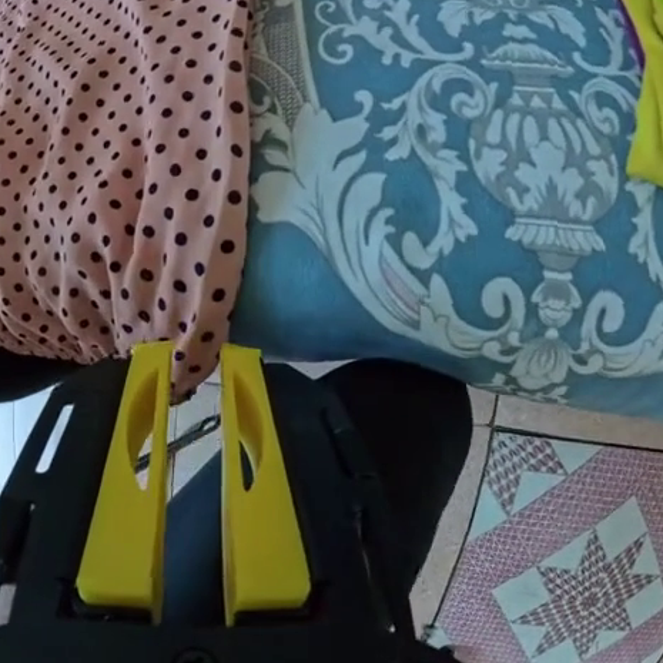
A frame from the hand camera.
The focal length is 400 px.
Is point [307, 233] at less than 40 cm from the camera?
Yes
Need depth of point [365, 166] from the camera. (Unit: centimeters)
24.2 cm
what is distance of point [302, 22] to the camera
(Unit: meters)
0.257 m
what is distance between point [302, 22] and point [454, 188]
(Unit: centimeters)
17.1 cm
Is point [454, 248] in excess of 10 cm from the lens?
Yes
